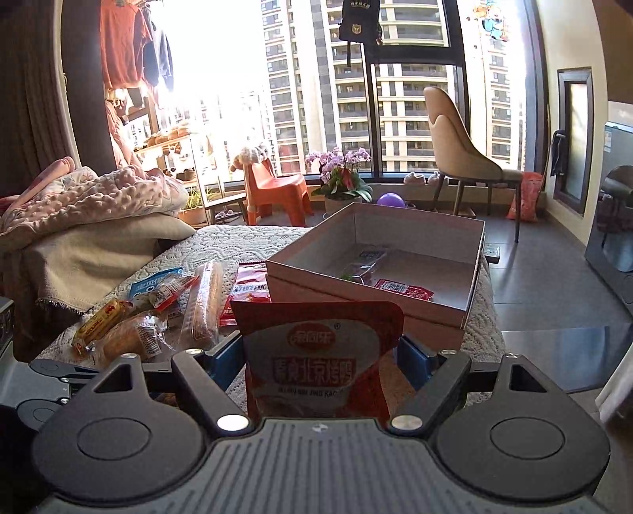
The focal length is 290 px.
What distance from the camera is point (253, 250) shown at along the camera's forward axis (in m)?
0.480

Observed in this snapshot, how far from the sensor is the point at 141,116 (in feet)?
7.218

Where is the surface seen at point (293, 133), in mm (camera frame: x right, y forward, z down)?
(-221, 2266, -1107)

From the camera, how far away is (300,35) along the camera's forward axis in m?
1.817

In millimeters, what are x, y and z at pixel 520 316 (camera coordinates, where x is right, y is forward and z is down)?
(826, 1004, 207)

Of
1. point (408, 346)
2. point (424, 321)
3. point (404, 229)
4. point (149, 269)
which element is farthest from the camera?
point (149, 269)

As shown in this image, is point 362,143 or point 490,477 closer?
point 490,477

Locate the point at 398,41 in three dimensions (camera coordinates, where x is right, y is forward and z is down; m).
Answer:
(0.572, 1.632, -1.639)

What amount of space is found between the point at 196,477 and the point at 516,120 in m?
2.671

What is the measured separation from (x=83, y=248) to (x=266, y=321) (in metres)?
0.430

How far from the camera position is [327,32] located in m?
1.771

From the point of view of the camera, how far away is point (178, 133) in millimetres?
1880

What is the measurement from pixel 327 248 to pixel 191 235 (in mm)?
326

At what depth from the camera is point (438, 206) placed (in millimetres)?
1974

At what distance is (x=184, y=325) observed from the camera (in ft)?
0.889

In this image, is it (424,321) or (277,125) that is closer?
(424,321)

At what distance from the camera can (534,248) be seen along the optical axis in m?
1.433

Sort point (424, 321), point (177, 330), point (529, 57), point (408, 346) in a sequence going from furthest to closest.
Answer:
1. point (529, 57)
2. point (177, 330)
3. point (424, 321)
4. point (408, 346)

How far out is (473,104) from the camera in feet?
5.803

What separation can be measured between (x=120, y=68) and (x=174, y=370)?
183.3 centimetres

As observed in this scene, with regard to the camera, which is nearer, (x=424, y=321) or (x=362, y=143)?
(x=424, y=321)

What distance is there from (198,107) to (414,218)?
2463 millimetres

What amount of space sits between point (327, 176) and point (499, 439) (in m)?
2.001
